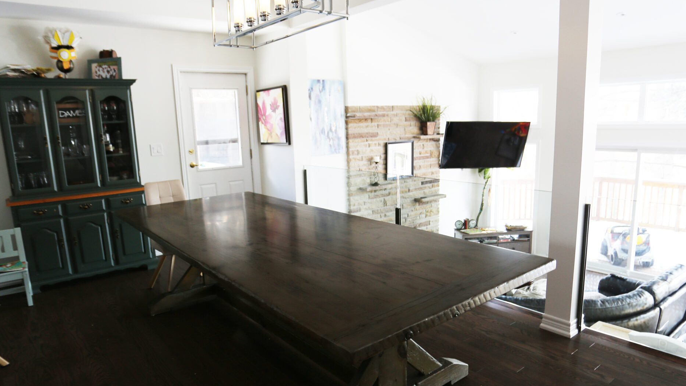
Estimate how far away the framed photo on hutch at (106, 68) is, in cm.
407.4
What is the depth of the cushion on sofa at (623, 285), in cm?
398.0
